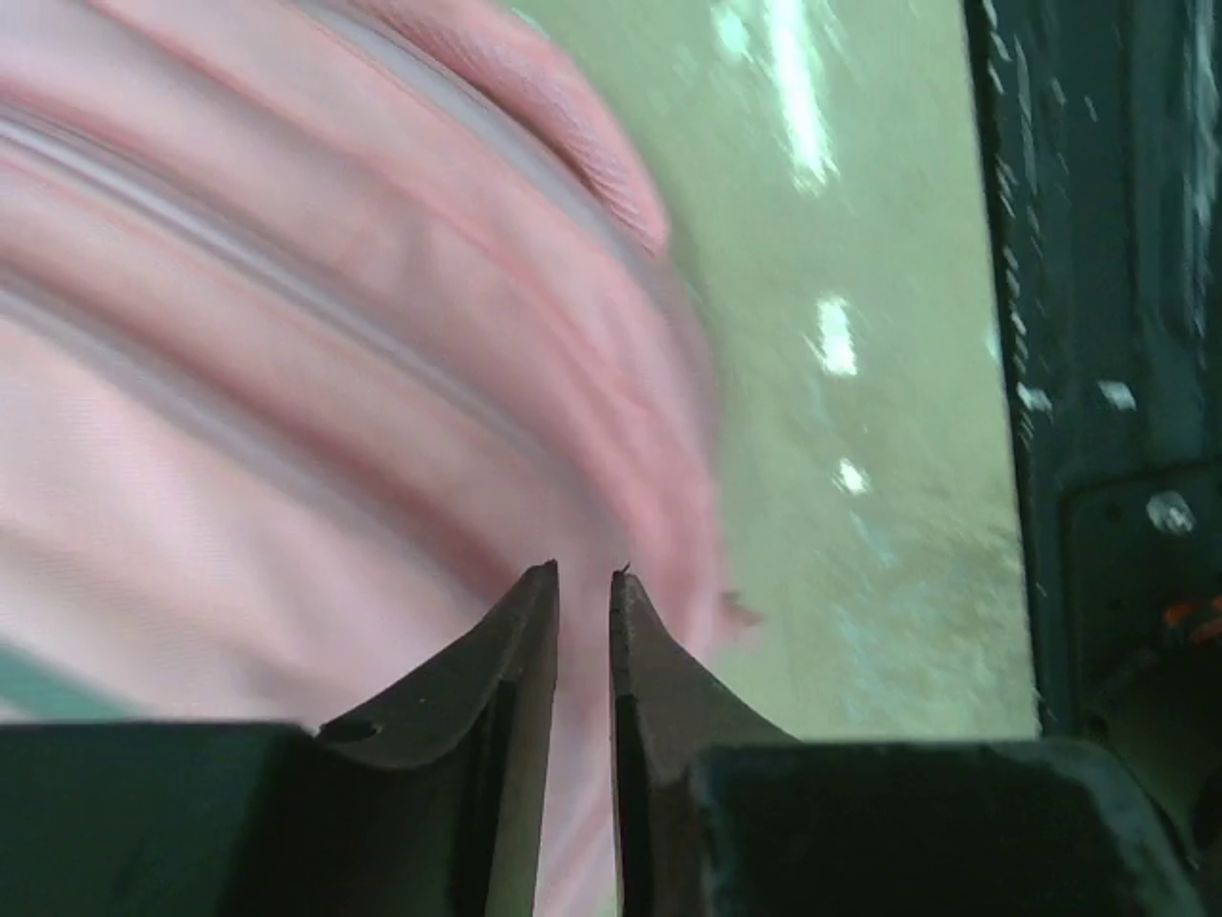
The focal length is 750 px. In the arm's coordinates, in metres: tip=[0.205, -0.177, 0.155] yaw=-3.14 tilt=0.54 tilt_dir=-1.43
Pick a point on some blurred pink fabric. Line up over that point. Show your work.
Blurred pink fabric: pixel (289, 383)
Where the gripper would land: (625, 422)
Gap right in the image ≈ -0.110 m
Gap up in the image ≈ 0.018 m
Image right, in the arm's axes = (cos(yaw), sin(yaw)) = (cos(-3.14), sin(-3.14)) = (-1.000, -0.002)
Image up, in the arm's axes = (-sin(yaw), cos(yaw)) = (0.002, -1.000)
Move = gap right × image right + gap up × image up = -0.110 × (-1.000, -0.002) + 0.018 × (0.002, -1.000) = (0.110, -0.018) m
Target = tip + move = (0.205, -0.177) + (0.110, -0.018) = (0.315, -0.195) m
Distance to move = √(0.110² + (-0.018)²) = 0.111 m
Lined up before the move (within 0.02 m)? 0.111 ≥ 0.02, so no
